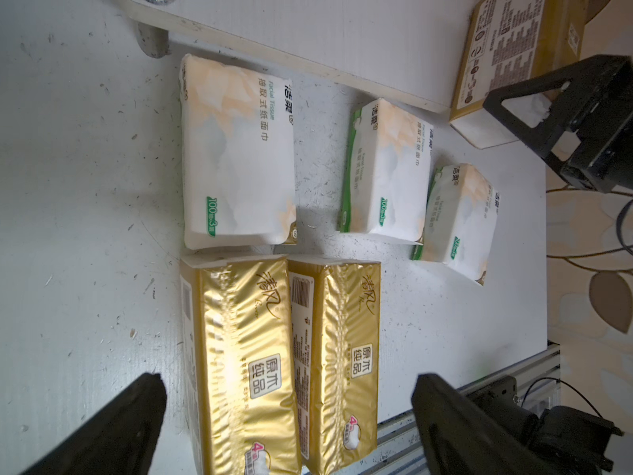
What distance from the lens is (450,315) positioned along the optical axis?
43.3 cm

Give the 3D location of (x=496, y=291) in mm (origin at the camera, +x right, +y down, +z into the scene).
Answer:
(313, 89, 504)

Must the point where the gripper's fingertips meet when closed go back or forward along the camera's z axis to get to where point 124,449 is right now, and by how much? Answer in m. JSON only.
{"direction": "back", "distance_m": 0.025}

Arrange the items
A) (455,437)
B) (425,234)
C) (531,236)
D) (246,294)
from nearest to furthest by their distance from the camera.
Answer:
1. (455,437)
2. (246,294)
3. (425,234)
4. (531,236)

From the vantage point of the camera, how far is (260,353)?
17.8 centimetres

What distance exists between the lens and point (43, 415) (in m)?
0.174

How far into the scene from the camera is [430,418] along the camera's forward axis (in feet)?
0.294

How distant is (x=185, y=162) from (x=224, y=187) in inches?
1.32

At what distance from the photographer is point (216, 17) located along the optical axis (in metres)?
0.178

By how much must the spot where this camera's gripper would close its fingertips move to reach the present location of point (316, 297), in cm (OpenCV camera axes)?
(0.9, -0.6, 11.3)

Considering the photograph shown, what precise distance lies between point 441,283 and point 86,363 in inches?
17.08

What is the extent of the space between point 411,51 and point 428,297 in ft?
0.966

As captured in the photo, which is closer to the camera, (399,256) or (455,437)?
(455,437)

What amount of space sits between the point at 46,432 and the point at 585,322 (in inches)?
34.45

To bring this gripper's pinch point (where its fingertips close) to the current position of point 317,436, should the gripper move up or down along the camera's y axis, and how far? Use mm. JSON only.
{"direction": "down", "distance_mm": 95}

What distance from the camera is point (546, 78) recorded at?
249 mm

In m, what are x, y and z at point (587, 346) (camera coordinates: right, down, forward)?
(0.558, 0.212, 0.614)

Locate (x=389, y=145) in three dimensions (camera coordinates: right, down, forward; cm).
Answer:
(7.4, -9.0, 28.5)

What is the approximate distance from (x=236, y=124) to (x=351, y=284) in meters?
0.147

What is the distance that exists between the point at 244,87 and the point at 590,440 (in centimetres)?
51.9

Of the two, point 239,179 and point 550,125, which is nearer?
point 239,179

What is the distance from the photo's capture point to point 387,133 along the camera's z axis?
11.20 inches

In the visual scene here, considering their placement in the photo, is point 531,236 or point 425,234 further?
point 531,236

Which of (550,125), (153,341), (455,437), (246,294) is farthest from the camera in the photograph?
(550,125)

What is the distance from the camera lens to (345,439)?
0.219 meters

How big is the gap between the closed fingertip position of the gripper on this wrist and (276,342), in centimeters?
9.4

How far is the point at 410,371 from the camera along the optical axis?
1.263 feet
